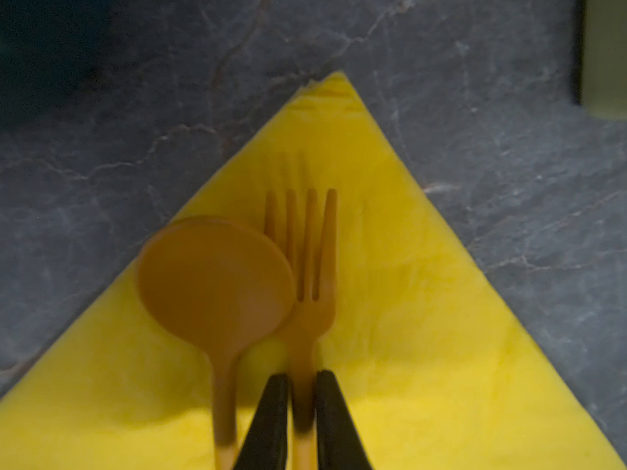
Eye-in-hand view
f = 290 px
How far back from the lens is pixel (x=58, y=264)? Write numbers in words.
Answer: eighty-two millimetres
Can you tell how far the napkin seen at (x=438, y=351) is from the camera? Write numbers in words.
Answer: one hundred six millimetres
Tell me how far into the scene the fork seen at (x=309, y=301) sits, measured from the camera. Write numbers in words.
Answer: eighty-nine millimetres
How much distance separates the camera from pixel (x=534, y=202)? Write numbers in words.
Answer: one hundred one millimetres
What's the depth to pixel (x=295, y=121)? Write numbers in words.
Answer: seventy-nine millimetres
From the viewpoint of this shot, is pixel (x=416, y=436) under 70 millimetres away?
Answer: no
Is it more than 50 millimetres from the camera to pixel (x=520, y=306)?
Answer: yes
